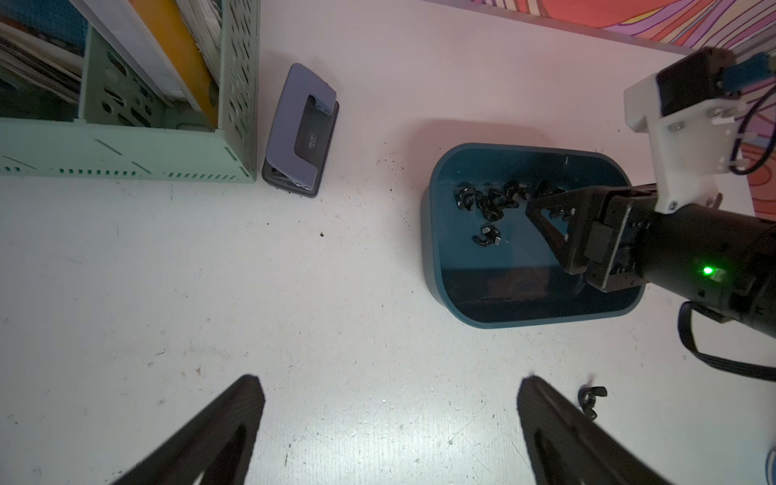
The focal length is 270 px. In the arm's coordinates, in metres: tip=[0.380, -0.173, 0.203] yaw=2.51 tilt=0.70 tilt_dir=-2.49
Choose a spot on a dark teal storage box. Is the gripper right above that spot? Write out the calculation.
Dark teal storage box: at (432, 251)
Spot straight below the gripper: (345, 328)
Offset right in the image ≈ 0.072 m
Offset up in the image ≈ 0.068 m
Image right, in the arm's axes = (cos(yaw), sin(yaw)) = (cos(2.51), sin(2.51)) = (-0.807, 0.590)
Image up, in the arm's axes = (-sin(yaw), cos(yaw)) = (-0.590, -0.807)
Move = offset right · image right + offset up · image up = 0.072 · (-0.807, 0.590) + 0.068 · (-0.590, -0.807) = (-0.098, -0.012) m
New position = tip + move = (0.380, -0.173) + (-0.098, -0.012) = (0.282, -0.185) m
Length of the move = √((-0.098)² + (-0.012)²) = 0.099 m
Lined up (within 0.02 m)? 0.099 ≥ 0.02, so no
